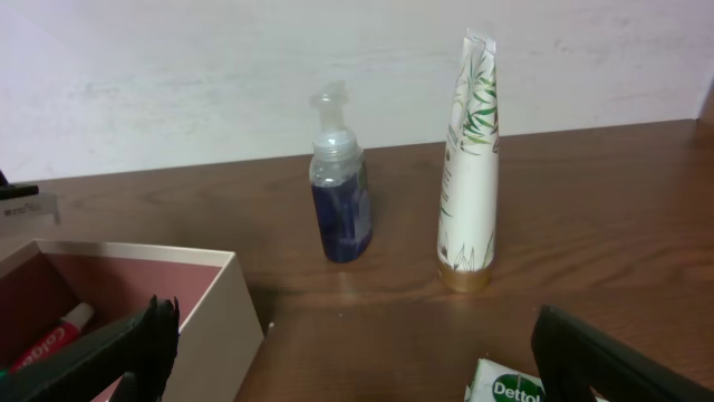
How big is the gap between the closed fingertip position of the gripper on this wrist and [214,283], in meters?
0.161

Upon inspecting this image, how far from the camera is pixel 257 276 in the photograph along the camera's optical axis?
0.367 m

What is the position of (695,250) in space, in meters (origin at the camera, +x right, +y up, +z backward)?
(0.319, -0.048, -0.335)

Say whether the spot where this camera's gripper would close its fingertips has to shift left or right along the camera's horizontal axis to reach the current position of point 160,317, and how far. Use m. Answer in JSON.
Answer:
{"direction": "left", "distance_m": 0.047}

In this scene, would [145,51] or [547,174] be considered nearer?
[547,174]

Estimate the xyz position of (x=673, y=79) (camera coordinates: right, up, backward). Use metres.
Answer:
(0.484, 0.181, -0.544)

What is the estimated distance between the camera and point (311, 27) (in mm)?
500

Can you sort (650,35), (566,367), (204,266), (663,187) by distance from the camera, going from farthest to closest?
1. (650,35)
2. (663,187)
3. (204,266)
4. (566,367)

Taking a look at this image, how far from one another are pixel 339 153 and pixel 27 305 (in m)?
0.278

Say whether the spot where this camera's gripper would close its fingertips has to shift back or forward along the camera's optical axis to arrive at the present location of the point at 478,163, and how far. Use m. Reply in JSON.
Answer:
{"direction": "forward", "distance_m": 0.162}

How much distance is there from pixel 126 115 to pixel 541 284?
615 millimetres

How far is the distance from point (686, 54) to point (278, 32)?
1.943ft

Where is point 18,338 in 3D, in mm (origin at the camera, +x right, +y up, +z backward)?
(-261, -108, -280)

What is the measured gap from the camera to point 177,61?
1.719ft

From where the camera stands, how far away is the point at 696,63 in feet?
1.744

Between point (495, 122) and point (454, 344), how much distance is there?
168mm

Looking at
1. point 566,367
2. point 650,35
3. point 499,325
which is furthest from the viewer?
point 650,35

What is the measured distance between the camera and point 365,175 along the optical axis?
36.1 centimetres

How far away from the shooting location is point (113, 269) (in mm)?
287

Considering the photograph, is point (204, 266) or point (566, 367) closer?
point (566, 367)

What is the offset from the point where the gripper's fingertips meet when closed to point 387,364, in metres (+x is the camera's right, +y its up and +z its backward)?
(0.026, -0.088, -0.175)

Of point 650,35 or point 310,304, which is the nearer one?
point 310,304

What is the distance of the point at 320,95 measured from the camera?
1.805 ft

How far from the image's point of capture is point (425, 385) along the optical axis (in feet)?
0.827

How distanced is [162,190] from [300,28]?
0.320 metres

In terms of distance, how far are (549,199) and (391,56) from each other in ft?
0.946

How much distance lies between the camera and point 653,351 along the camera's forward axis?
0.255 meters
